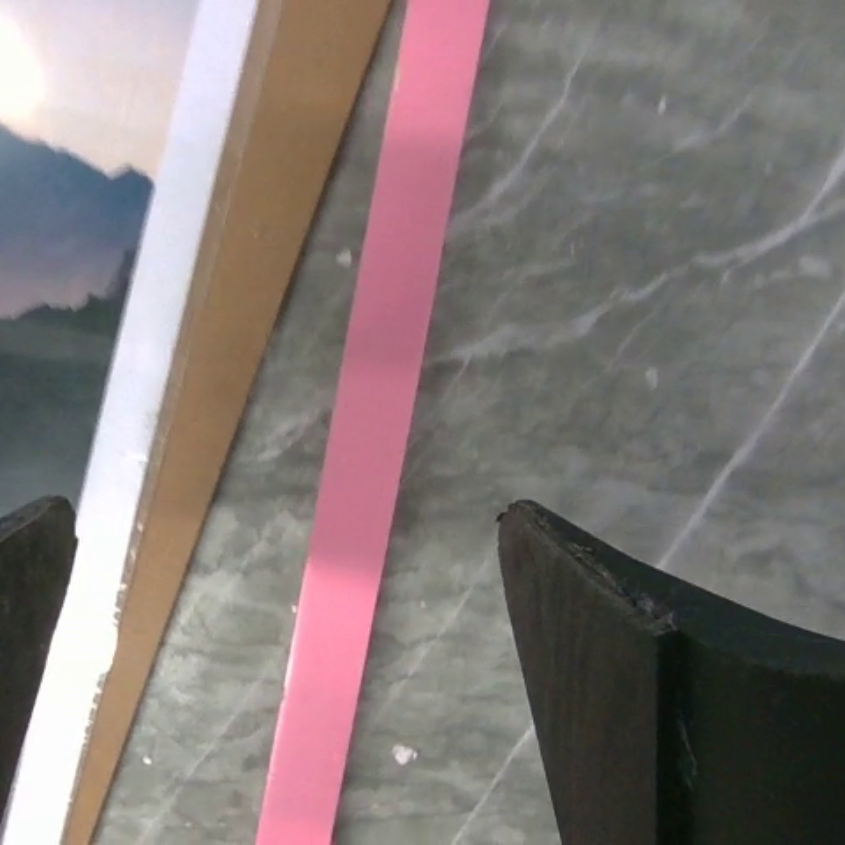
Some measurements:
Query: Teleop check — nudging the hand 8 in forward, would it still be short of the plain brown backing board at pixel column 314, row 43? Answer yes or no.
Result: No
Query: Which way, and how far, should the hand shift sideways to be centered on the plain brown backing board, in inches?
Result: 0.2 in right
